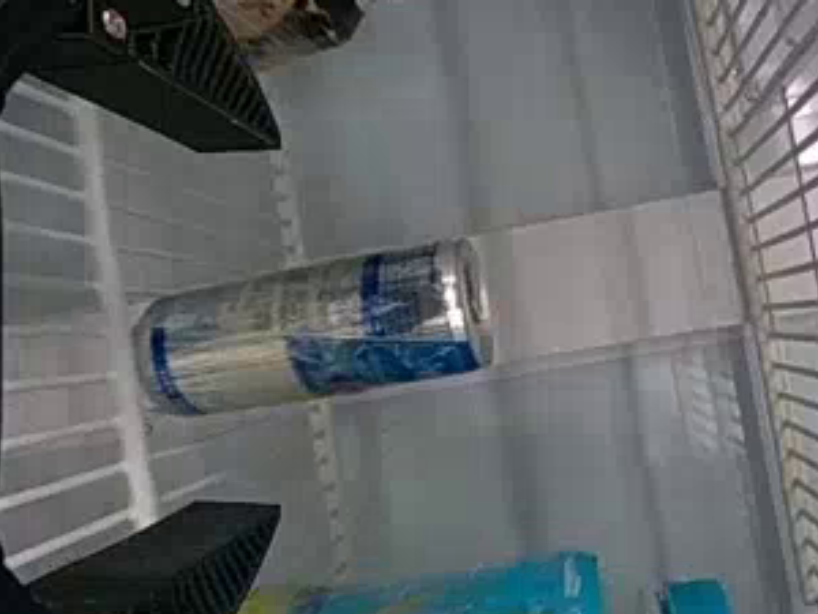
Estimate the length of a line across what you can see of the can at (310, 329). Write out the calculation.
Physical span: about 4.9 cm
Edges: (299, 267), (322, 394)
Span in pixels = sqrt((322 - 299)^2 + (394 - 267)^2) = 129 px
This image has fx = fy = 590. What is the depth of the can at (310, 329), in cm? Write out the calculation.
Distance = focal length * physical span / span in pixels = 590 * 4.9 / 129 = 22.4 cm
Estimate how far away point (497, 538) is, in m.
0.396
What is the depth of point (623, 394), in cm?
38.4
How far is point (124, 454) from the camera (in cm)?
21.7
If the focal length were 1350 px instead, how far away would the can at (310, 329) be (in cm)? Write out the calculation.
Distance = focal length * physical span / span in pixels = 1350 * 4.9 / 129 = 51.3 cm
